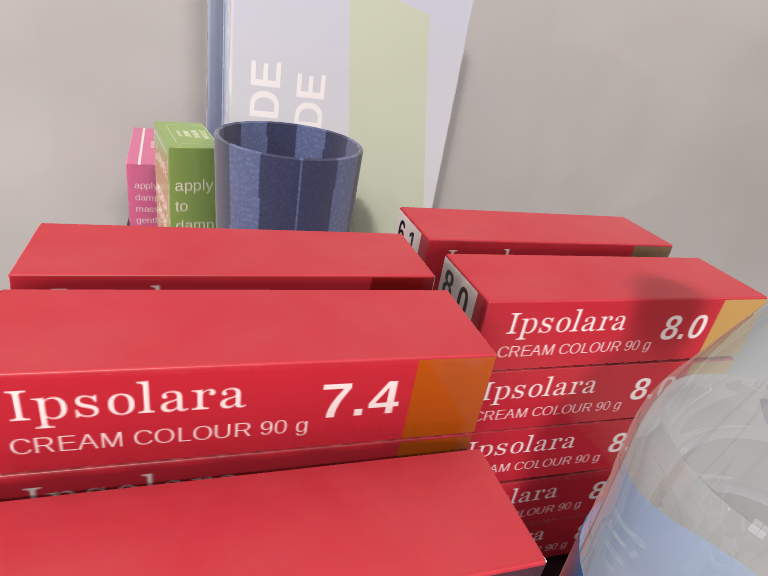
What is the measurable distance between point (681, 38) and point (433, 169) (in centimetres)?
53.7

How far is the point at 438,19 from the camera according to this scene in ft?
1.675

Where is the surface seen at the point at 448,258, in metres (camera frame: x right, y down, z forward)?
(0.029, -0.013, 0.243)

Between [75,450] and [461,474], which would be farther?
[461,474]

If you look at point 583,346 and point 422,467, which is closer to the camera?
point 422,467

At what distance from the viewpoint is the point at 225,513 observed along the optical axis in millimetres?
148

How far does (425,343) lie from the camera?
17.6 centimetres

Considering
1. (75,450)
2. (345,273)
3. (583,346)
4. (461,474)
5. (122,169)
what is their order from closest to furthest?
(75,450)
(461,474)
(345,273)
(583,346)
(122,169)

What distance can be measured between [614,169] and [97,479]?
0.926 metres

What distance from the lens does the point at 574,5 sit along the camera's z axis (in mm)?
761

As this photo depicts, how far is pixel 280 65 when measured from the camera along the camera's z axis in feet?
1.607

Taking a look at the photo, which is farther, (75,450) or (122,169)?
(122,169)

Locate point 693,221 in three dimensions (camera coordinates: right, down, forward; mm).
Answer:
(580, -125, 1026)

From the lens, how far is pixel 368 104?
530 millimetres

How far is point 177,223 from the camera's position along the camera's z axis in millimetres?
426

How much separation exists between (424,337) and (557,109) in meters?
0.754

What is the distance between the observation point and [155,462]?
0.527 feet

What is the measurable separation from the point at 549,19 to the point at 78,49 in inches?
23.66

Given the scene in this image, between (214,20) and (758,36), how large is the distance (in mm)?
839

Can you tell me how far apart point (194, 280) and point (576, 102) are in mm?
786

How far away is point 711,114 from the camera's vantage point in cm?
91.9

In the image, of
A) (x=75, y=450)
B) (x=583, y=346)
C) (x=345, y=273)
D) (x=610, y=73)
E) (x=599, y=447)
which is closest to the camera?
(x=75, y=450)

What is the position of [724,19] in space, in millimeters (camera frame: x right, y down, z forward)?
(523, -412, 840)
